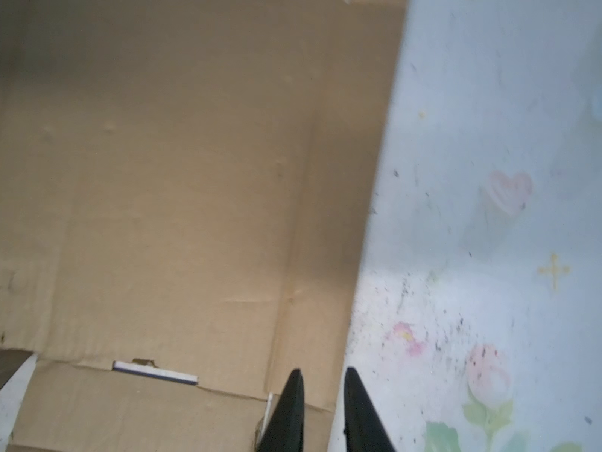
The distance from the camera to the point at (195, 163) comes out to 0.19 m.
Comparing how far the sheet near (149, 196) and the point at (367, 413) are from the camera, the nearer is the point at (367, 413).
As far as I can tell, the point at (565, 324) is 0.18 m from the camera.
